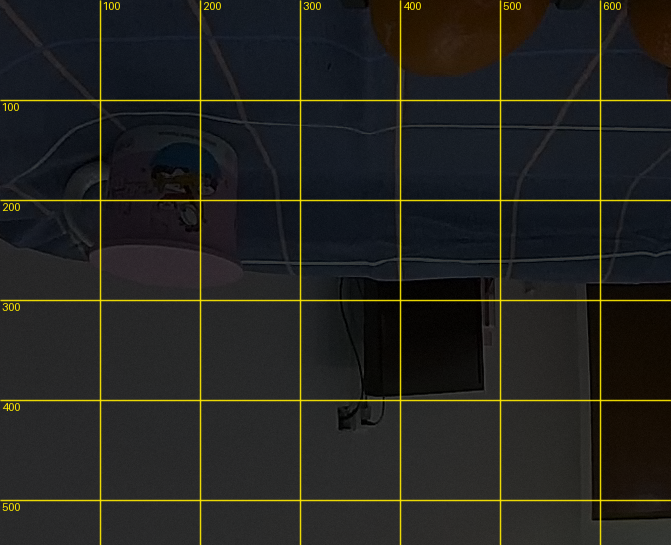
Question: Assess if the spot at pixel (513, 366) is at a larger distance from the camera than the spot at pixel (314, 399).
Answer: yes

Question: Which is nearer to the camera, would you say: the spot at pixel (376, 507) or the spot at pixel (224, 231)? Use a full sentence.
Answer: Of the spot at pixel (224, 231) and the spot at pixel (376, 507), the one nearer the lens is the spot at pixel (224, 231).

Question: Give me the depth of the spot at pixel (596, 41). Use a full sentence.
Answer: Relative to the camera, the spot at pixel (596, 41) sits at a depth of 0.24 meters.

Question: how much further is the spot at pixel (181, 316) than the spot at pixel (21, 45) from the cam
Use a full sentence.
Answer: Seen from the camera, the spot at pixel (181, 316) lies further off than the spot at pixel (21, 45) by about 1.06 meters.

